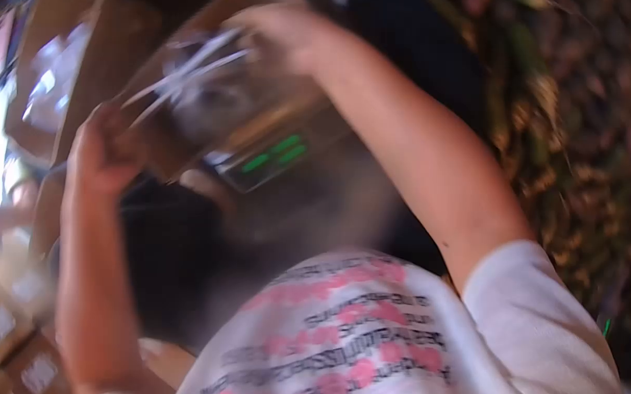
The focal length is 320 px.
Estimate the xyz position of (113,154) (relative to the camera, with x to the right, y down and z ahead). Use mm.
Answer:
(-208, -46, 284)

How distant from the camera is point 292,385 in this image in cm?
20.4

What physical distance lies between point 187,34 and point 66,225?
24.9cm

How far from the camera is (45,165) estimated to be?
1.477 feet

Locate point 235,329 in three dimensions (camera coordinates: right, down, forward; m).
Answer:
(-0.067, 0.114, 0.254)

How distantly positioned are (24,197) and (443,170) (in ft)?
3.219

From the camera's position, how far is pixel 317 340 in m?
0.236

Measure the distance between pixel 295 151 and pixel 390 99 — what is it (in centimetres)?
41.4

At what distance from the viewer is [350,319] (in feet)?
0.784

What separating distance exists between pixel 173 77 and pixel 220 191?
0.344 meters

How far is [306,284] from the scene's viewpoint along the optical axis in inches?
11.69

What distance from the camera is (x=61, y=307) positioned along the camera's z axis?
0.746ft

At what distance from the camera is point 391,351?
19.4 centimetres

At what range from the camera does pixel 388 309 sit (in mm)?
236

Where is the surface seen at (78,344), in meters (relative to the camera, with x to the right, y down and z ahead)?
(-0.221, 0.140, 0.217)

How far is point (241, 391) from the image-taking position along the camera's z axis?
7.77 inches
